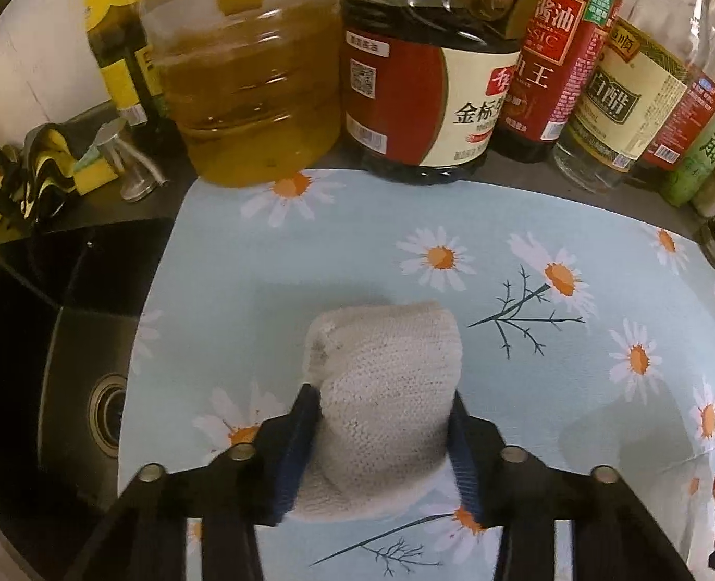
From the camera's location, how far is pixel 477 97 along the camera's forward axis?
0.432 feet

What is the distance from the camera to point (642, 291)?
0.157 meters

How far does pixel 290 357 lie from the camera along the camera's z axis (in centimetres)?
14.6

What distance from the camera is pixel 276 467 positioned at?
0.226 feet

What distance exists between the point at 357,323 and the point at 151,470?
79 millimetres

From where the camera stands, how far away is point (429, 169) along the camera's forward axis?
177mm

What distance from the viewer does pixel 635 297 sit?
156 millimetres

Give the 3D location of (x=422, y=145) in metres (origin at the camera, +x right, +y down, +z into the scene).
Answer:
(0.034, -0.080, 0.161)

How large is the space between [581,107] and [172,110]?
0.860 feet

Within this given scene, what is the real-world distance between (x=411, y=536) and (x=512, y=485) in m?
0.082

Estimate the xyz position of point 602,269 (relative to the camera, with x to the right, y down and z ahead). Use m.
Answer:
(0.158, -0.017, 0.165)

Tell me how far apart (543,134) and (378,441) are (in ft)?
0.706

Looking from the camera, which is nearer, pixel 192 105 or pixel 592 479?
pixel 592 479

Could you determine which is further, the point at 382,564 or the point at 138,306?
the point at 138,306

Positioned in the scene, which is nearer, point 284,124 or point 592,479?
point 592,479

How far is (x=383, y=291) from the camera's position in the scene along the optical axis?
6.31 inches

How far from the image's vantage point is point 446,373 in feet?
0.331

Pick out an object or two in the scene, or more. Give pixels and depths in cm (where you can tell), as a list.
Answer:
- crumpled white paper towel (385, 382): 9.3 cm
- black sink (57, 361)
- daisy-print mat (432, 225): 17.7 cm
